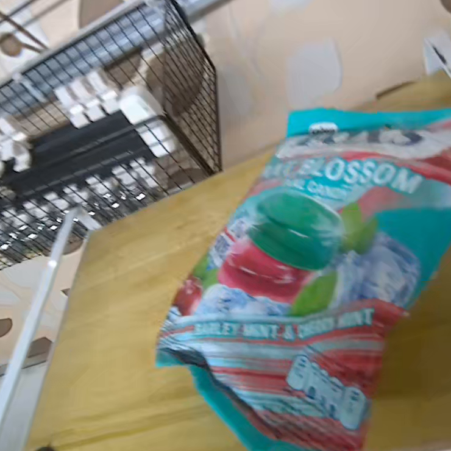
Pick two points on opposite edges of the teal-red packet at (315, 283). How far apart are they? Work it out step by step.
Physical span ~ 15.2 cm
Opposite edges: (243, 442), (394, 113)
Apparent span = sqrt((394 - 243)**2 + (442 - 113)**2) = 362 px
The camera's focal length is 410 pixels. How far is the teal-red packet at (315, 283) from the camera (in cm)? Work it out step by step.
Depth = focal length * physical span / apparent span = 410 * 15.2 / 362 = 17.2 cm
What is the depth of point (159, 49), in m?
0.418
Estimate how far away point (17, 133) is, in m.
0.311
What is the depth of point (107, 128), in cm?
29.9
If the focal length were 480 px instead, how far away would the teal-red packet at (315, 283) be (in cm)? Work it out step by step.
Depth = focal length * physical span / apparent span = 480 * 15.2 / 362 = 20.2 cm
